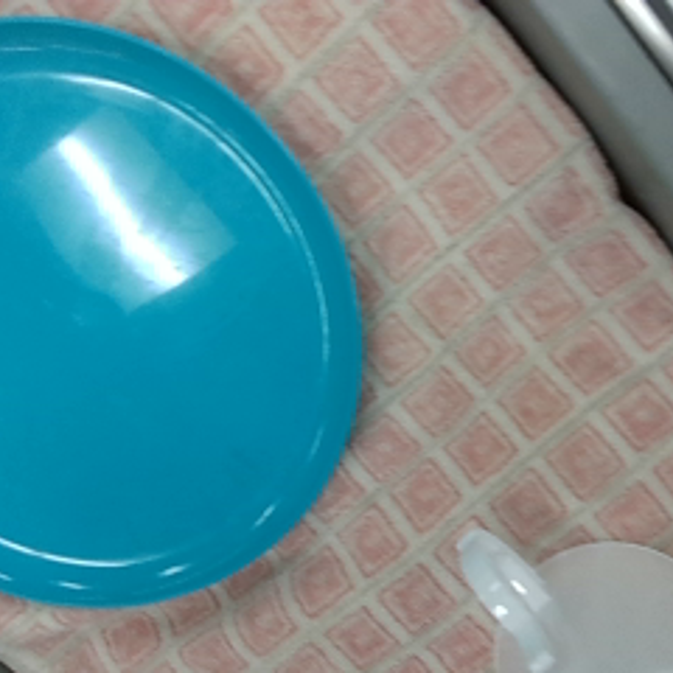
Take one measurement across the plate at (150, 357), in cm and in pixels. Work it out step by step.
Actual size: about 16.7 cm
Edge pixels: (148, 46), (148, 601)
Apparent size = 601 - 46 = 555 px
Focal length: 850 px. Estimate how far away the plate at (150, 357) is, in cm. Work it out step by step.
Distance = focal length * actual size / apparent size = 850 * 16.7 / 555 = 25.6 cm
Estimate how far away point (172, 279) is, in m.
0.255
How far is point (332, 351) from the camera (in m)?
0.254
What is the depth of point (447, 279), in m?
0.253
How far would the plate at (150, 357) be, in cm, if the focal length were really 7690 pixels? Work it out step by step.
Distance = focal length * actual size / apparent size = 7690 * 16.7 / 555 = 231.4 cm
